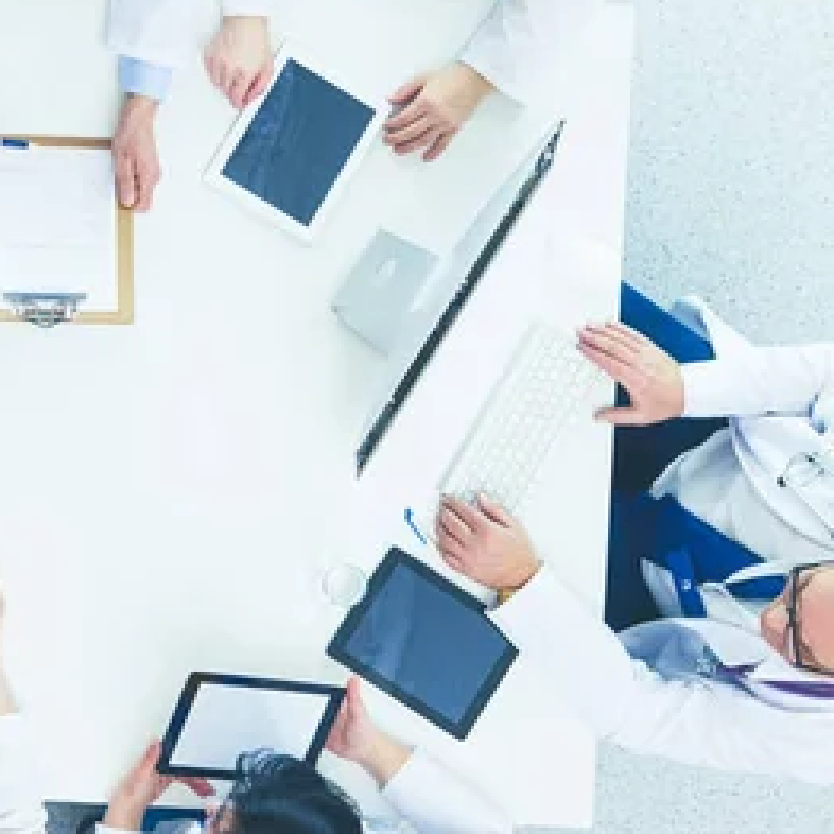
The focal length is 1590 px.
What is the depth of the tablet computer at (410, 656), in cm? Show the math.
Edges: (356, 602), (496, 691)
True span: about 18.7 cm
Span in the image = sqrt((496 - 356)^2 + (691 - 602)^2) = 166 px
Distance = focal length * true span / span in the image = 1590 * 18.7 / 166 = 179.1 cm
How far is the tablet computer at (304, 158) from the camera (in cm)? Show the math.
Edges: (335, 81), (256, 211)
True span: about 17.6 cm
Span in the image = sqrt((335 - 256)^2 + (211 - 81)^2) = 152 px
Distance = focal length * true span / span in the image = 1590 * 17.6 / 152 = 184.1 cm
